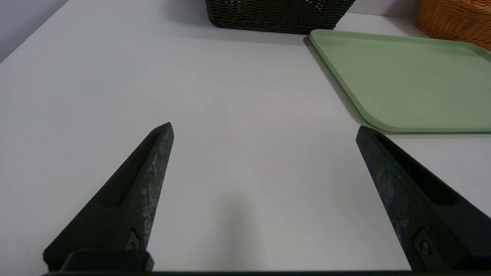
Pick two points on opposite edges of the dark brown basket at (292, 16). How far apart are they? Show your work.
Physical size ≈ 23.5 cm
Opposite edges: (208, 17), (341, 17)
Apparent size = 341 − 208 = 133 px
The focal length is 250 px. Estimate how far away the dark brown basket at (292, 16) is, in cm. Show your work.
Distance = focal length × physical size / apparent size = 250 × 23.5 / 133 = 44.2 cm
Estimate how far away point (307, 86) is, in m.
0.34
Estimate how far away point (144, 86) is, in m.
0.29
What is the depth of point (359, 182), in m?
0.23
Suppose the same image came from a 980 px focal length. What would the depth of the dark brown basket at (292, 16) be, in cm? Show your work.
Distance = focal length × physical size / apparent size = 980 × 23.5 / 133 = 173.2 cm
